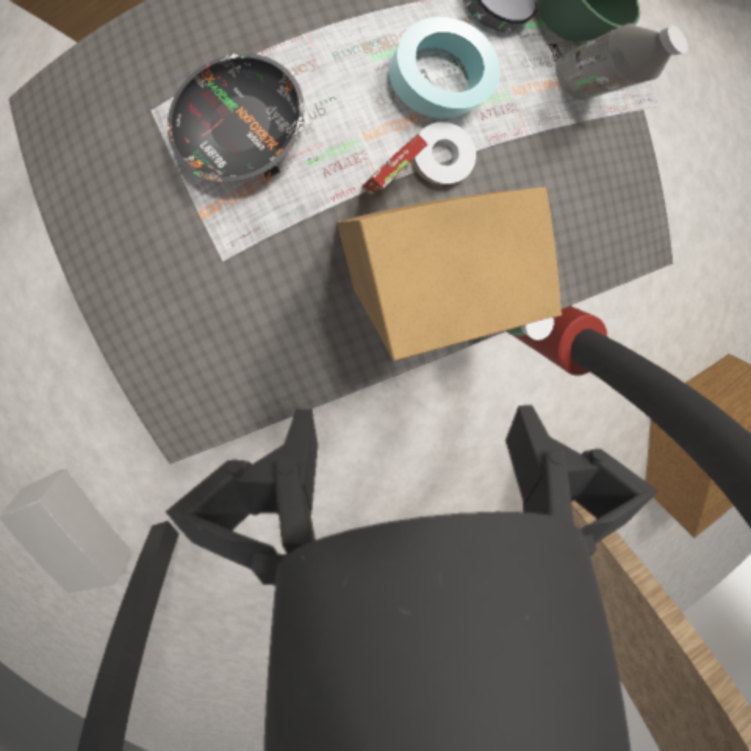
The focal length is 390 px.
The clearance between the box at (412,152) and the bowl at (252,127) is 8 centimetres.
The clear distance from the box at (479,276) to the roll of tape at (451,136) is 2 centimetres.
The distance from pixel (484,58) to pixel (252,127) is 26 centimetres.
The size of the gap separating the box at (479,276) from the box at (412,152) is 2 centimetres.
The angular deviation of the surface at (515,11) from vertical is 88°.
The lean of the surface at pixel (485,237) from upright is 90°.
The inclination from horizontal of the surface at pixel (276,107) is 27°.
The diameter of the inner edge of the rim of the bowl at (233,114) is 13 centimetres.
